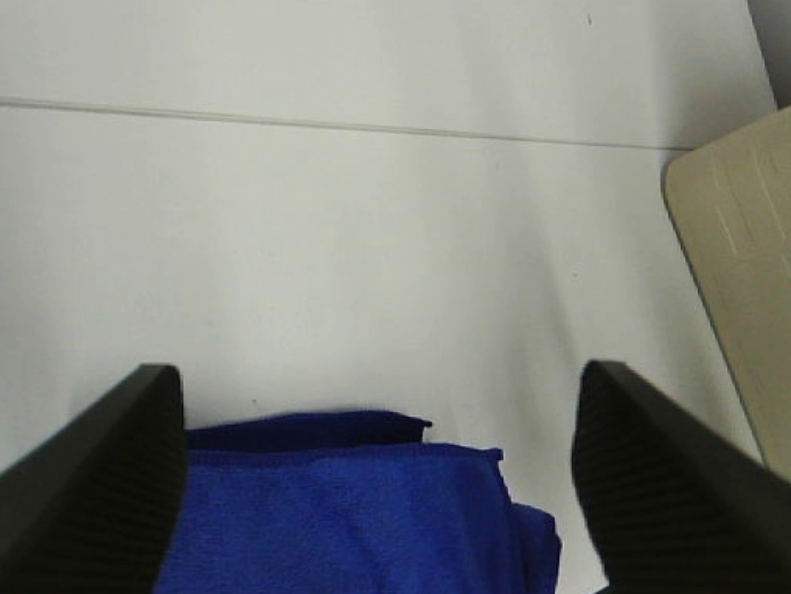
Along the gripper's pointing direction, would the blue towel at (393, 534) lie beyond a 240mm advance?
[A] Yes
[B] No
B
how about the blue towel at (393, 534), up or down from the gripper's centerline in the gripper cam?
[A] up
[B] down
B
